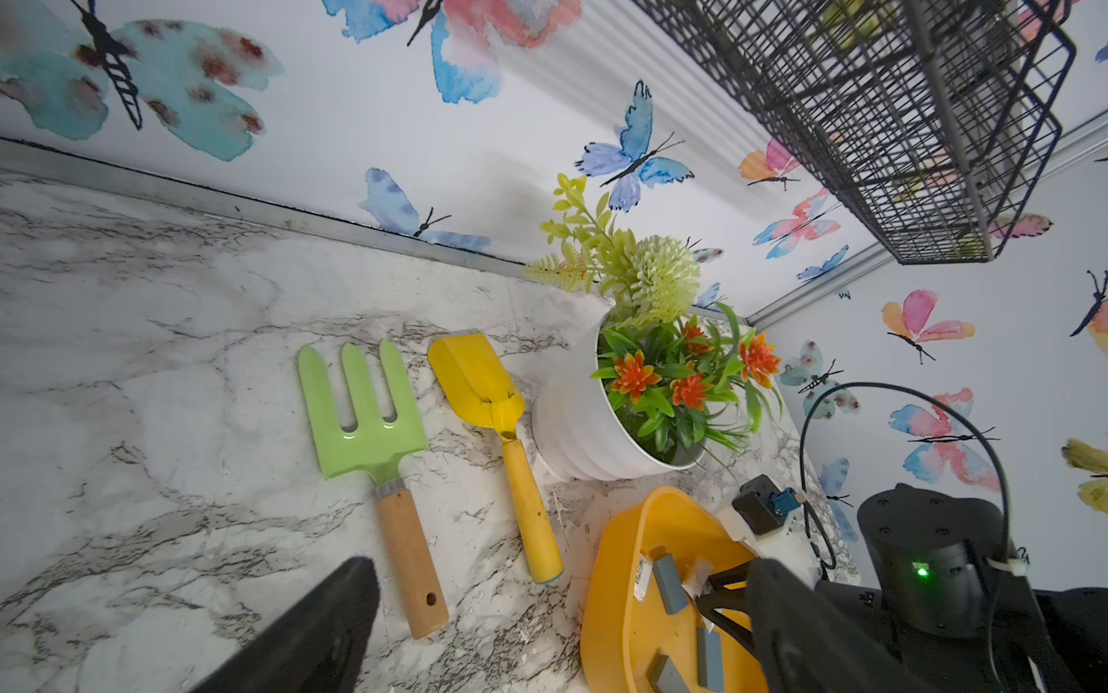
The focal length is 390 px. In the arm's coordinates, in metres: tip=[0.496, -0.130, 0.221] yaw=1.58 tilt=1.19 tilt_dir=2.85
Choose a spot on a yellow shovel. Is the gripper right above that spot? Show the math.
Yellow shovel: at (486, 400)
Where the gripper would land: (354, 618)
Offset right in the picture ~ 0.053 m
Offset up in the picture ~ 0.138 m
Picture right, in the arm's axes = (cos(yaw), sin(yaw)) = (cos(1.58), sin(1.58)) = (-0.009, 1.000)
Picture up, in the arm's axes = (-sin(yaw), cos(yaw)) = (-1.000, -0.009)
Move = offset right * picture right + offset up * picture up = 0.053 * (-0.009, 1.000) + 0.138 * (-1.000, -0.009) = (-0.138, 0.052) m
Goal = tip + move = (0.496, -0.130) + (-0.138, 0.052) = (0.358, -0.078) m
Distance to move = sqrt((-0.138)**2 + 0.052**2) = 0.147 m
Lined up (within 0.02 m)? 0.147 >= 0.02, so no
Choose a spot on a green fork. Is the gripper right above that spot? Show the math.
Green fork: at (371, 449)
Where the gripper would land: (354, 618)
Offset right in the picture ~ -0.017 m, after correcting for the viewing angle (in raw pixels, the point is right of the landing spot)
Offset up in the picture ~ 0.091 m
Picture right, in the arm's axes = (cos(yaw), sin(yaw)) = (cos(1.58), sin(1.58)) = (-0.009, 1.000)
Picture up, in the arm's axes = (-sin(yaw), cos(yaw)) = (-1.000, -0.009)
Move = offset right * picture right + offset up * picture up = -0.017 * (-0.009, 1.000) + 0.091 * (-1.000, -0.009) = (-0.091, -0.018) m
Goal = tip + move = (0.496, -0.130) + (-0.091, -0.018) = (0.405, -0.148) m
Distance to move = sqrt((-0.091)**2 + (-0.018)**2) = 0.093 m
Lined up (within 0.02 m)? 0.093 >= 0.02, so no
